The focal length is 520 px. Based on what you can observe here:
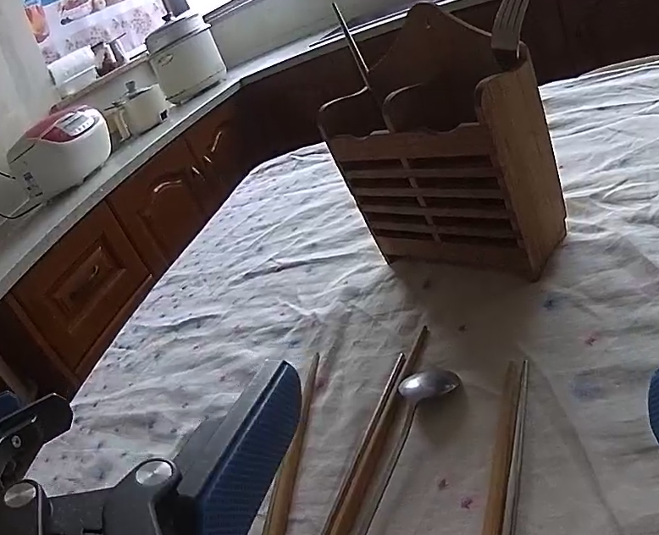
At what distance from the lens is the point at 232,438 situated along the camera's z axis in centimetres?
9.5

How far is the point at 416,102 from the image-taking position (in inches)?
13.04

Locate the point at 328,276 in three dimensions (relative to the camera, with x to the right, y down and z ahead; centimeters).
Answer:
(-0.1, 0.8, 45.6)

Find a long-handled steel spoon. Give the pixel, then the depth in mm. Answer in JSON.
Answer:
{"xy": [432, 384], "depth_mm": 288}

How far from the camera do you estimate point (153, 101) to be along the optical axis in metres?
1.634

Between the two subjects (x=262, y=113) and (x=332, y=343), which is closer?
(x=332, y=343)

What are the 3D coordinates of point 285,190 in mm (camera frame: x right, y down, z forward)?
(-59, -100, 687)

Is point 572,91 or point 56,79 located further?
point 56,79

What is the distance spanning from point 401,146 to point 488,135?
69mm

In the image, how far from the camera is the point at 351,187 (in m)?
0.401

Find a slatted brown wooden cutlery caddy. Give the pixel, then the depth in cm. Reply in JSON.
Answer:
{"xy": [452, 170], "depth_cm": 31.7}

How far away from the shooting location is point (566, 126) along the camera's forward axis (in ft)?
1.594

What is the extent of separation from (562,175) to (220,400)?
1.111ft

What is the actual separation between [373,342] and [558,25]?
1.264 metres

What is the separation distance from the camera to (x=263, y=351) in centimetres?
40.8

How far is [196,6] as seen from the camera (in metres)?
2.416

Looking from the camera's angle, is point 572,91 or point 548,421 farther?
point 572,91

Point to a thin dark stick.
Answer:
(352, 47)

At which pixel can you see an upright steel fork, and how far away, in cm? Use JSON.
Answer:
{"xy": [512, 18], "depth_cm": 28.8}

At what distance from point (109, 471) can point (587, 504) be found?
1.139ft

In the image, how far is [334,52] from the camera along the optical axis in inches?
60.10
